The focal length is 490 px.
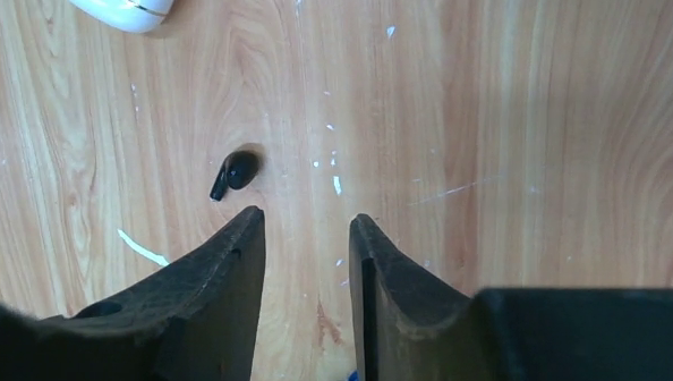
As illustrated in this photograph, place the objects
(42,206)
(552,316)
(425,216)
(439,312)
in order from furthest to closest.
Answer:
1. (42,206)
2. (425,216)
3. (439,312)
4. (552,316)

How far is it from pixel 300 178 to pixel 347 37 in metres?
0.066

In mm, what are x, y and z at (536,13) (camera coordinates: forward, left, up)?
(186, -77, 69)

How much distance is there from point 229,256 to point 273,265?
137 millimetres

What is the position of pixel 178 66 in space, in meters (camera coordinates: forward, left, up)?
(0.214, 0.071, 0.056)

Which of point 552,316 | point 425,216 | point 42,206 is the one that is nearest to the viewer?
point 552,316

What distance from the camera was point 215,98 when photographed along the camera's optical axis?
0.216m

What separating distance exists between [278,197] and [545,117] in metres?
0.121

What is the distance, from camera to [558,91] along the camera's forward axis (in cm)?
19.4

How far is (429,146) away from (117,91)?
146 mm

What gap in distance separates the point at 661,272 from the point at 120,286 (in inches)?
10.13

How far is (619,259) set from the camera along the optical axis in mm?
212

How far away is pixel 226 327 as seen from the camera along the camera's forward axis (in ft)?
0.318

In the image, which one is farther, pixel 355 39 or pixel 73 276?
pixel 73 276

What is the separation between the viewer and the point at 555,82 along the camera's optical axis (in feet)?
0.633

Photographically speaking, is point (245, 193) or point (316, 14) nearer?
point (316, 14)

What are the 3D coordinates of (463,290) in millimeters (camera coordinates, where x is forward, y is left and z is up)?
(228, -58, -46)

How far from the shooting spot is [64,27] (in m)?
0.216

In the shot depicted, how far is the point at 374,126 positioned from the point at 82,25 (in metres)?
0.141

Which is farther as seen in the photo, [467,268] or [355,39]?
[467,268]

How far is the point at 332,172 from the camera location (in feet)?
0.720

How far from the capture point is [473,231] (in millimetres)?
218

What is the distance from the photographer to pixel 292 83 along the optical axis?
0.209m
